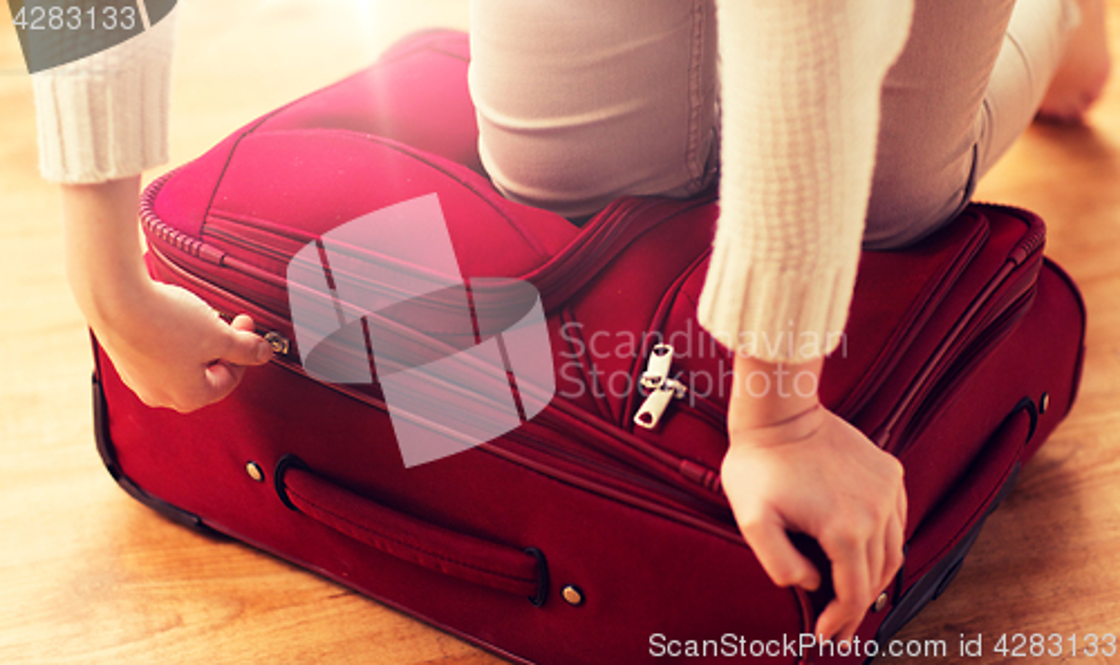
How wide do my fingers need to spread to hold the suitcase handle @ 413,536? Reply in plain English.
To fit around the suitcase handle @ 413,536, the fingers should spread 1.2 in.
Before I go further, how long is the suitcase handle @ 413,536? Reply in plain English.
Along its longest axis, the suitcase handle @ 413,536 measures 8.3 in.
